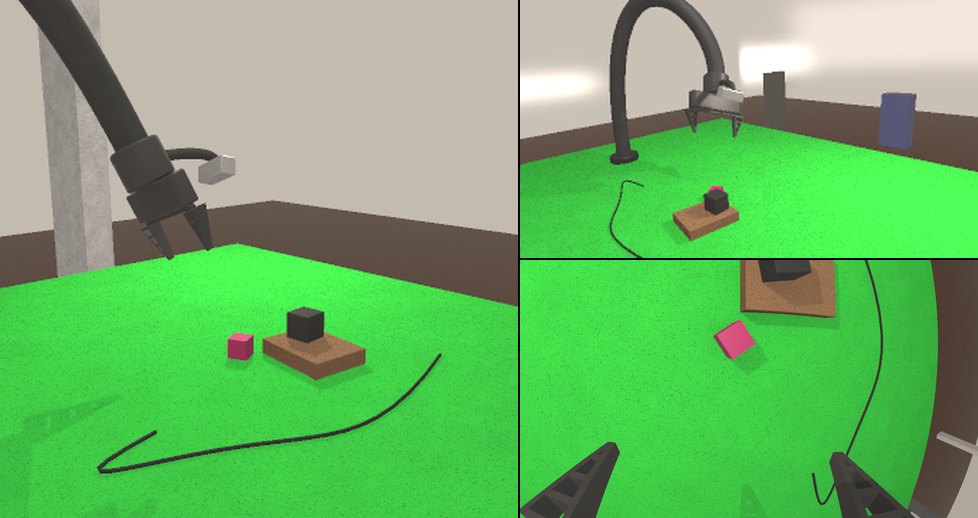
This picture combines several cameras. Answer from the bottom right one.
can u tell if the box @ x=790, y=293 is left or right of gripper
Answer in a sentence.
To reach the box @ x=790, y=293, the hand has to go right.
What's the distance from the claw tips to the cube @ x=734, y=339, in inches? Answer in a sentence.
Measured at the fingertips, my distance to the cube @ x=734, y=339 is 5.0 inches.
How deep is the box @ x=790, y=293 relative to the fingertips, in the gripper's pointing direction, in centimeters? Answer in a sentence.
Ignoring sideways offset, the box @ x=790, y=293 is ahead of the fingertips along the tool axis by 16.4 centimeters.
